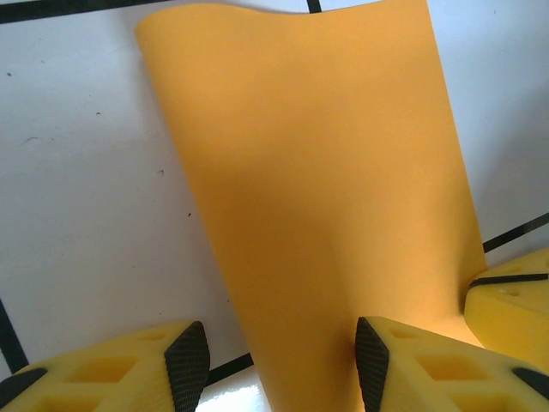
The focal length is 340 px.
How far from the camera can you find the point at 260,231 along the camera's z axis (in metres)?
0.093

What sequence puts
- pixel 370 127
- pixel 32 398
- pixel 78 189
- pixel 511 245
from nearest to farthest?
pixel 32 398, pixel 78 189, pixel 370 127, pixel 511 245

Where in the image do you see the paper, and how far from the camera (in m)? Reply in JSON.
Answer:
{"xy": [279, 365], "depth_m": 0.095}

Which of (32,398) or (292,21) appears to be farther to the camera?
(292,21)

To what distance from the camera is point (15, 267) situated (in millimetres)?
77

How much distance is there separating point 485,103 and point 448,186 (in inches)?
1.31

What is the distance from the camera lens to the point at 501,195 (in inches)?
4.81

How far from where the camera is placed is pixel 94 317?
3.25 inches

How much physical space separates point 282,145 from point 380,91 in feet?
0.119

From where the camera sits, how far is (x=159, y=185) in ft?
0.281

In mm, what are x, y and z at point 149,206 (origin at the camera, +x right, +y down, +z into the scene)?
(-31, 0, 85)

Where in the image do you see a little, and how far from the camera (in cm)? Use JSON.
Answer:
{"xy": [317, 189], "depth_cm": 9.8}

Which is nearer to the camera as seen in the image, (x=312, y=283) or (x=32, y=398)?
(x=32, y=398)

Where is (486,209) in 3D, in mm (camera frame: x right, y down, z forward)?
(77, 1, 120)

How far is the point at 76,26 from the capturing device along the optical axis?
7.8 cm

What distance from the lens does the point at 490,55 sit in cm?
11.7

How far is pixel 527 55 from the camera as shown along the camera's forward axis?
0.122 metres

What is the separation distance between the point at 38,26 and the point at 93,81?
15 millimetres
